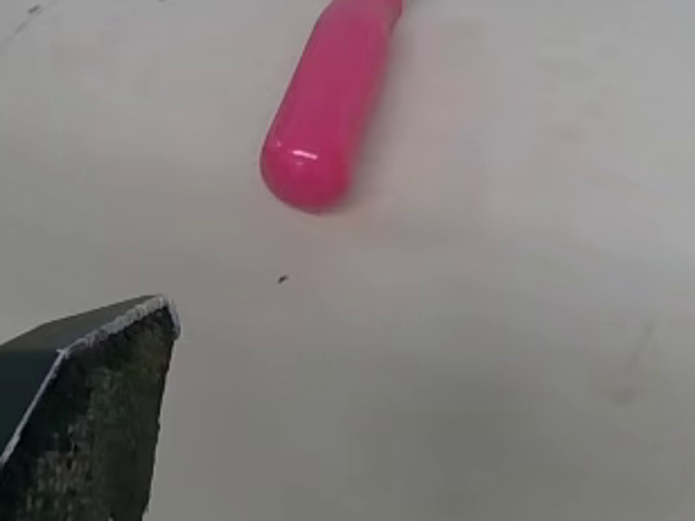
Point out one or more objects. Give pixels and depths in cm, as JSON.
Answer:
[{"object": "screwdriver", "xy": [337, 109], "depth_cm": 21.0}]

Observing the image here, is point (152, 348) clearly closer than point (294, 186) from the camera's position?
Yes

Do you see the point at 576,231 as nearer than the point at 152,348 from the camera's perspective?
No

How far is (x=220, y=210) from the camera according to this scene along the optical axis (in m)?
0.205

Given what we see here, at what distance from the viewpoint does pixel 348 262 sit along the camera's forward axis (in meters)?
0.192

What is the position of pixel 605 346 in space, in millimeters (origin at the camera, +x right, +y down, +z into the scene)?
(51, 17, 171)

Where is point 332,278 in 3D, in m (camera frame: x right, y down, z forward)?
(-0.003, 0.004, 0.190)

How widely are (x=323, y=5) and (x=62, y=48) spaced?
0.242ft

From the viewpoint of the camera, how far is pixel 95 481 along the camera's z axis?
77 millimetres

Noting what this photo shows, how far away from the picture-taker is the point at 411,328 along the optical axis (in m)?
0.180

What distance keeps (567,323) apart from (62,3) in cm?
17.8

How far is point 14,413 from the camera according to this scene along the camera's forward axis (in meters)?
0.067

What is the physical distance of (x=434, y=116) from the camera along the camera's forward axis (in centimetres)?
21.7

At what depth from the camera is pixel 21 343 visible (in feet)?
0.251

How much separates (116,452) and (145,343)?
1.5 cm

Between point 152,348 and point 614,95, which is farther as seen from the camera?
point 614,95

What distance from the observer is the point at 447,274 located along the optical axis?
18.7 centimetres
